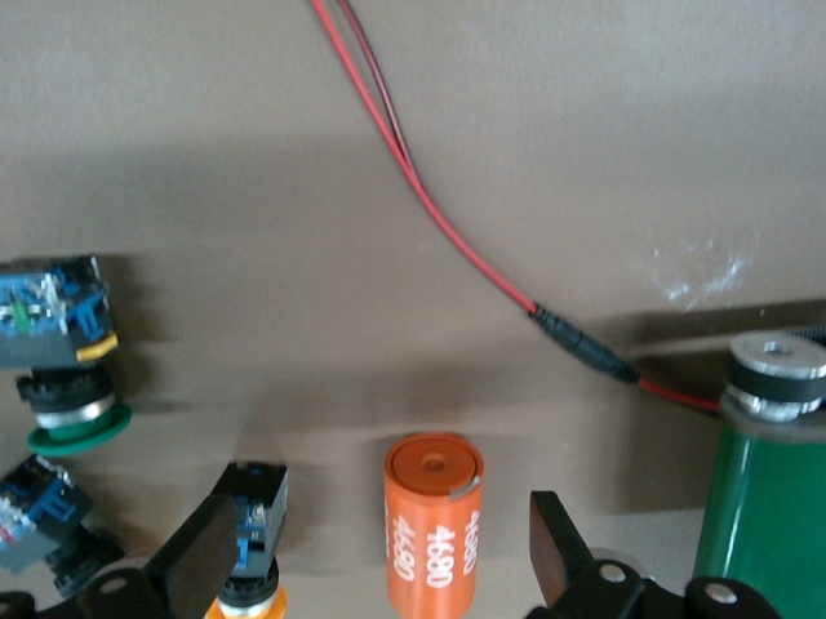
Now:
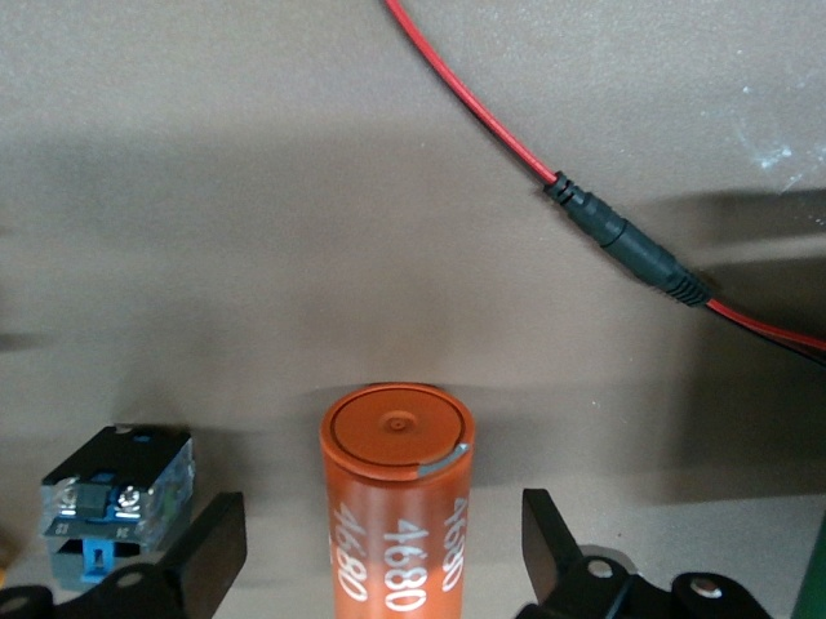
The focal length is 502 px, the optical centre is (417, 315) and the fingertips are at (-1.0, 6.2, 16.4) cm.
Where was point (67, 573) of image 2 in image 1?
[229, 561]
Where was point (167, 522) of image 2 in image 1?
[276, 529]
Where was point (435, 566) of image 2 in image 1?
[459, 557]
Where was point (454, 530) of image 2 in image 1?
[471, 533]
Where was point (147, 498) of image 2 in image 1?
[270, 513]
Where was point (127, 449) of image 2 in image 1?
[248, 479]
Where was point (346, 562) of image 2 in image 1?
[400, 554]
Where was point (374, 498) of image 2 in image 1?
[420, 512]
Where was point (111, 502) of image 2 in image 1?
[247, 515]
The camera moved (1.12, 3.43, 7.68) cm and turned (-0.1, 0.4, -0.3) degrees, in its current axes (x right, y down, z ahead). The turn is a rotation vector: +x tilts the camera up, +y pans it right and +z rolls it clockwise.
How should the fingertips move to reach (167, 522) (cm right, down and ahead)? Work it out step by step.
Same point in image 1: (276, 529)
Lens distortion: small
Corrected for the turn = (276, 529) rotated by (0.1, -0.4, 0.3) degrees = (271, 528)
Shift in x = 271 - 167 = 104 px
Pixels from centre = 271 - 417 = -146 px
Depth = (focal length × move right - pixels from centre × move ahead) / shift = (502 × 1.12 - (-146) × 7.68) / 104 = (562.24 - (-1121.28)) / 104 = 1683.52 / 104 = 16.2 cm
Right of the camera ≈ -8.2 cm
Down from the camera ≈ 6.8 cm
From the fingertips = (right, down, depth) - fingertips = (-8.2, 6.8, 16.2) - (-1.0, 6.2, 16.4) = (-7.2, 0.6, -0.2) cm
Between the fingers? no
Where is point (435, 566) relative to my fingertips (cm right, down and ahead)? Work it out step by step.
Same point in image 1: (459, 557)
Lens distortion: small, but there's too little parallax to triangulate reliably
Depth by eye ≈ 14.5 cm
Right of the camera = (x - centre x) × depth / focal length = (435 - 417) × 14.5 / 502 = 0.5 cm
Down from the camera = (y - centre y) × depth / focal length = (566 - 315) × 14.5 / 502 = 7.2 cm
From the fingertips = (right, down, depth) - fingertips = (0.5, 7.2, 14.5) - (-1.0, 6.2, 16.4) = (1.5, 1.0, -1.9) cm
Between the fingers? yes
